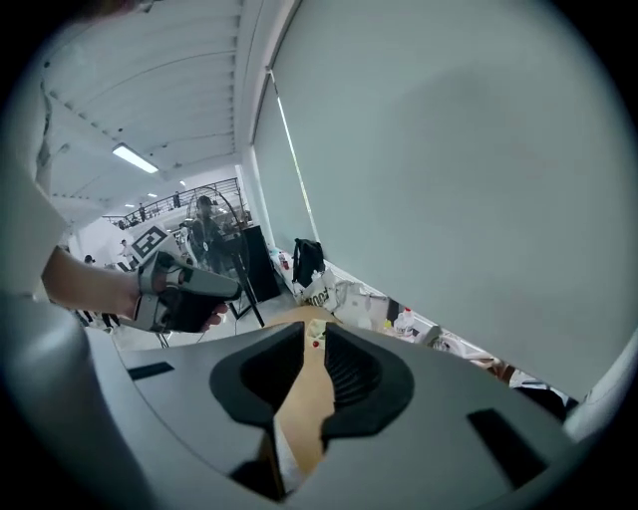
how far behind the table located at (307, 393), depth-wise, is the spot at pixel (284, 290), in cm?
187.9 centimeters.
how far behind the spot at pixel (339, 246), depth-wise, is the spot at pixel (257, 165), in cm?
155.6 centimeters.
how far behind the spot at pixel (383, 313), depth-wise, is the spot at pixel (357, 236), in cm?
11.7 centimeters.
